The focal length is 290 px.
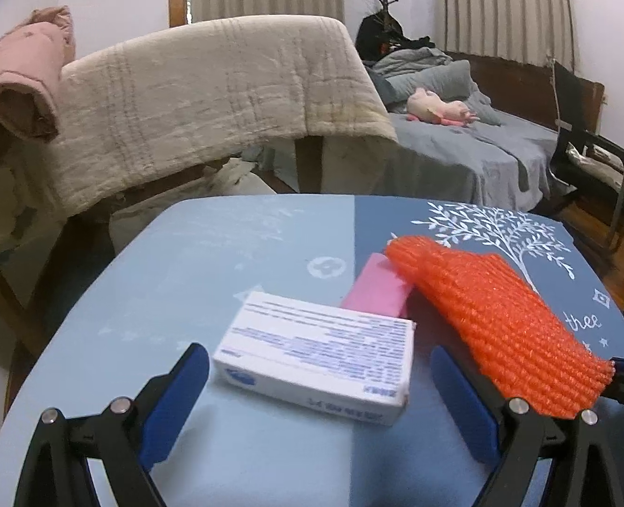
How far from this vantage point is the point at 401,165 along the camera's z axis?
0.92 m

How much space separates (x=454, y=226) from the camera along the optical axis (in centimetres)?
29.8

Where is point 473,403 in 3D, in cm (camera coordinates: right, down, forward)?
(5.1, 4.8, 7.3)

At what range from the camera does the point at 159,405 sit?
7.1cm

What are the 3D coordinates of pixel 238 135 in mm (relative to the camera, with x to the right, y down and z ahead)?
(-136, -219, 495)

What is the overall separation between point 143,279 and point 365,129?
0.47m

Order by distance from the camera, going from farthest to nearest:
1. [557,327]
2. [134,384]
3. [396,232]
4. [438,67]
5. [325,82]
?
[438,67], [325,82], [396,232], [134,384], [557,327]

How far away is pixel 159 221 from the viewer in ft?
1.18

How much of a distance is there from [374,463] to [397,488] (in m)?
0.02

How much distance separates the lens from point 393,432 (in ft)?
0.43

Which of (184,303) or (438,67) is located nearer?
(184,303)

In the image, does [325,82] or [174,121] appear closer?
[174,121]

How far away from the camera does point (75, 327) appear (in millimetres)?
203

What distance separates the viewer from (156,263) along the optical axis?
10.93 inches

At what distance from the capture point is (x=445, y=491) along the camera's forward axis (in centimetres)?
9.7

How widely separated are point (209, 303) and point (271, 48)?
47.4cm

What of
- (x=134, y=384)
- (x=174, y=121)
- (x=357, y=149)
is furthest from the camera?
(x=357, y=149)

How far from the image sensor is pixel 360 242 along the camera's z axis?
0.916 ft

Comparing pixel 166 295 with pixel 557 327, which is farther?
pixel 166 295

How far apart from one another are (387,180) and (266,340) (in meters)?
0.95

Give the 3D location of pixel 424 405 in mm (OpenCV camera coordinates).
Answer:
(65, 88, 142)

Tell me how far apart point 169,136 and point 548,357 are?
0.56 metres

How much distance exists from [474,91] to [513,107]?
1.07 metres
